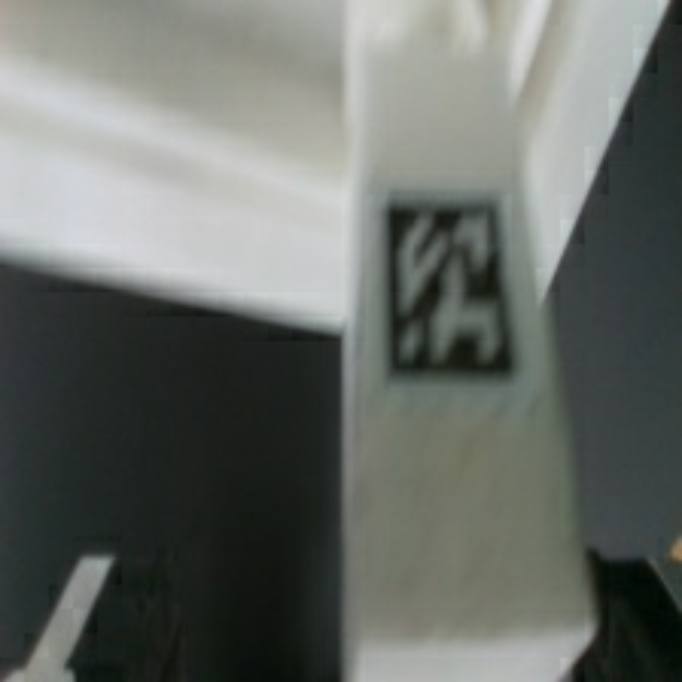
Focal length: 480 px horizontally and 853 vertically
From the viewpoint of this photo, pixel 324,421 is twenty-one centimetres away.
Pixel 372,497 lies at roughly seven centimetres from the camera.
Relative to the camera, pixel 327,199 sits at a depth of thirteen centimetres.
